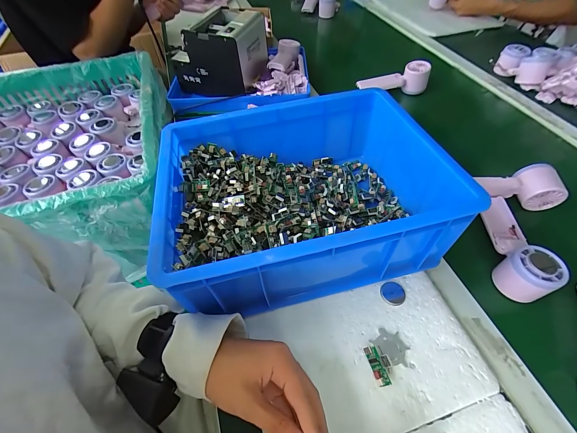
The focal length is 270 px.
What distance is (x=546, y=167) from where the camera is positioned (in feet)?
1.326

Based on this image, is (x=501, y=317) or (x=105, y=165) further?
(x=105, y=165)

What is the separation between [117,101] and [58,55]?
0.223m

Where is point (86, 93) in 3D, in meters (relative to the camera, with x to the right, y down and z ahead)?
(-0.487, -0.296, 0.645)

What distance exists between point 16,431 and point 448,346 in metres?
0.379

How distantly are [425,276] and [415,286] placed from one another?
0.92 inches

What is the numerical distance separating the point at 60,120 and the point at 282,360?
71.3 centimetres

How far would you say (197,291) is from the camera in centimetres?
25.7

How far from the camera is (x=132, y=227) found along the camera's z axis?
1.492 ft

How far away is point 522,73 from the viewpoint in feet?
2.021

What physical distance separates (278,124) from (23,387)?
0.384 m

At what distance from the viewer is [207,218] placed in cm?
30.5

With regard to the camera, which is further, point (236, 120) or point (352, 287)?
point (236, 120)

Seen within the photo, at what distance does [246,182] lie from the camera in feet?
1.214

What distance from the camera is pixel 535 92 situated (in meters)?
0.614

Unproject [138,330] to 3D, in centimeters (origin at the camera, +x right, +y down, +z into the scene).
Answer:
(-15.5, 11.8, 27.7)

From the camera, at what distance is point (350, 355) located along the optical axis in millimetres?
304

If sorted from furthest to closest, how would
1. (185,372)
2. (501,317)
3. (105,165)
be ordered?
(105,165)
(501,317)
(185,372)

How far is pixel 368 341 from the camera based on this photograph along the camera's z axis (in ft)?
1.022

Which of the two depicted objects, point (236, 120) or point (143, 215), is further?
point (143, 215)

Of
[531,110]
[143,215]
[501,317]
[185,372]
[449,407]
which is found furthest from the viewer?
[531,110]

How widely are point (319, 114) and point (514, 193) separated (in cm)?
33.7

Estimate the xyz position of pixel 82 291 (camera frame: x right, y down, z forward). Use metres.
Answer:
(-0.236, 0.085, 0.306)
